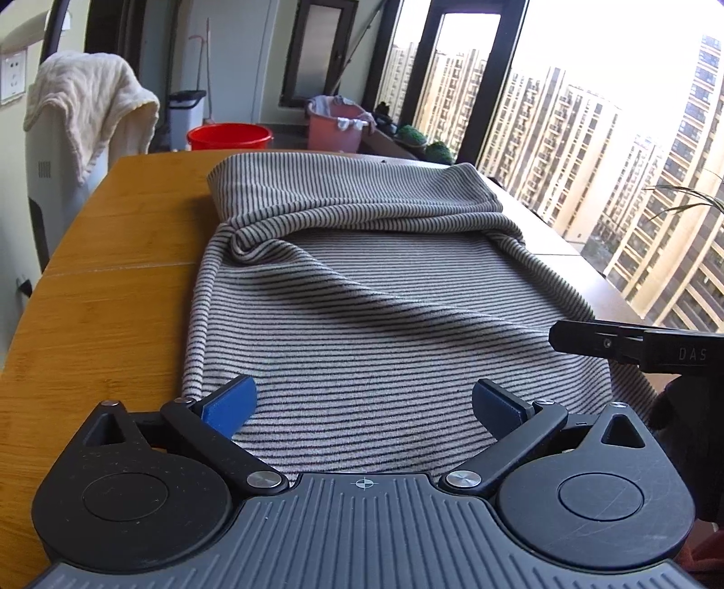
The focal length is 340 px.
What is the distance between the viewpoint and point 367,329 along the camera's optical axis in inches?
7.79

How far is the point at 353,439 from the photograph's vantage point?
0.471ft

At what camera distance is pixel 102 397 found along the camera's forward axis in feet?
0.422

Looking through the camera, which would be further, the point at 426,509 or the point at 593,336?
the point at 593,336

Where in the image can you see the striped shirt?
(385, 290)

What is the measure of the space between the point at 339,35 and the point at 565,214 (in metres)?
2.062

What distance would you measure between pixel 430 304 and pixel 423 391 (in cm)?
5.9

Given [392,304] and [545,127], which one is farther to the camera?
[545,127]

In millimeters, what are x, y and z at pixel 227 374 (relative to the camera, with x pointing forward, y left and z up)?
(152, 65, -36)

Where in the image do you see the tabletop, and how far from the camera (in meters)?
(104, 281), 0.185 meters

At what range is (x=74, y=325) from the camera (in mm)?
152

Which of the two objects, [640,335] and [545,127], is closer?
[640,335]

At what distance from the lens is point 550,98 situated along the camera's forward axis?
101.7 centimetres

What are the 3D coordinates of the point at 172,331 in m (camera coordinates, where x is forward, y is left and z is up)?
(0.173, 0.109, -0.018)

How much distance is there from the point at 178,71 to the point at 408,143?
65.29 inches

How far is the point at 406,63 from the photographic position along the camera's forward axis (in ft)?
6.314

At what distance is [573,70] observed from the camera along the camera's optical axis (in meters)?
0.883

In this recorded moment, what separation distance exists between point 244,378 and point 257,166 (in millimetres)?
207

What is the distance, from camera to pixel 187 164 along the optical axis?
0.352 meters
